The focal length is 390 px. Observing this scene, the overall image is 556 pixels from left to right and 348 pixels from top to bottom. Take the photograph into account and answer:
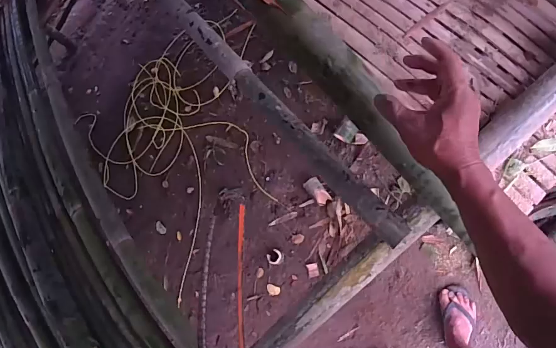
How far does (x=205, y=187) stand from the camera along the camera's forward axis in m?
1.456

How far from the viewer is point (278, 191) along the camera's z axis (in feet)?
4.429

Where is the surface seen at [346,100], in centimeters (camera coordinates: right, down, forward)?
(8.5, -9.4, 48.4)

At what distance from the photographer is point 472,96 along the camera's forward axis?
32.8 centimetres

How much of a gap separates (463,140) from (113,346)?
2.820ft

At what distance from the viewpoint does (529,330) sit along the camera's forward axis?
0.273 metres

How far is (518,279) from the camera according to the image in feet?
0.923

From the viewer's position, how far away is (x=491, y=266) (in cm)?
31.1

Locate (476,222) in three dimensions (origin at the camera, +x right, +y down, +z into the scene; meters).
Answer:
(0.182, 0.045, 0.322)

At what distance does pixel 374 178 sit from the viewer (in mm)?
1217

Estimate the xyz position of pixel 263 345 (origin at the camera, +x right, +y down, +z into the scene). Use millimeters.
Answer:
(-43, 315, 683)

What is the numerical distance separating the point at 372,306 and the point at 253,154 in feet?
2.207

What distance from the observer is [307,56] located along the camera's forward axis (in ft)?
1.595

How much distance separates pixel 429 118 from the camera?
1.117ft
